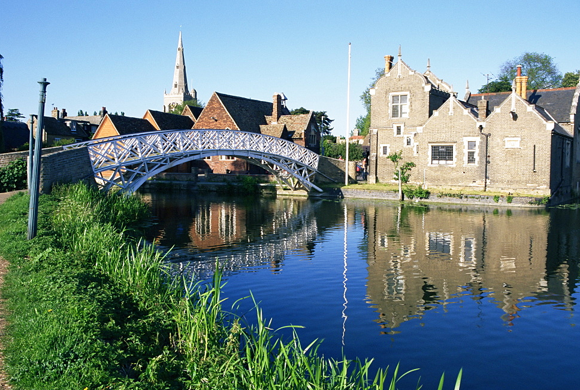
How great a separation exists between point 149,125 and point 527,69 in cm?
4928

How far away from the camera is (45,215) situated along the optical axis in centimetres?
1363

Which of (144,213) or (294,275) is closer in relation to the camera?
(294,275)

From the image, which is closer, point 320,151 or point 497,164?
point 497,164

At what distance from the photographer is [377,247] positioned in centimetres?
1731

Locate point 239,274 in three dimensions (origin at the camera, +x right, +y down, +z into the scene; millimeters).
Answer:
(-1283, 2027, 13169)

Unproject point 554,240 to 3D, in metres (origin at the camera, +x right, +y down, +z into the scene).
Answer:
(9.36, 1.62, 18.40)

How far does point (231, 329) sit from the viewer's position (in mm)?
7451

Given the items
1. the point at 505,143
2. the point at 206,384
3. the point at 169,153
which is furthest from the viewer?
the point at 505,143

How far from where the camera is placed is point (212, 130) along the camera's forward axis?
94.0ft

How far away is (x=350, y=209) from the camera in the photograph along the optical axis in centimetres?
2897

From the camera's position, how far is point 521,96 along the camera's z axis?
33.6 metres

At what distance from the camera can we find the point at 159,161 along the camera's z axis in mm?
28930

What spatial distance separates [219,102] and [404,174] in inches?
758

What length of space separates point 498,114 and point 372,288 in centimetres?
2303

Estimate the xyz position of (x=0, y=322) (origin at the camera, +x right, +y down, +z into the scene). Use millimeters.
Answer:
(-3776, 1663, 6784)

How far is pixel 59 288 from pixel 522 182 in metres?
28.7

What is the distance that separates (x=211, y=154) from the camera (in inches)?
1116

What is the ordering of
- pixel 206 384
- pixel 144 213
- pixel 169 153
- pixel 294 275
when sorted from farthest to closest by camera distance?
1. pixel 169 153
2. pixel 144 213
3. pixel 294 275
4. pixel 206 384

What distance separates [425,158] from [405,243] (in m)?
17.3

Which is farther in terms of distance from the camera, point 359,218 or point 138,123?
point 138,123

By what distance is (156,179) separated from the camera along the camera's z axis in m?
42.1

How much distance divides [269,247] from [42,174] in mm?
8429
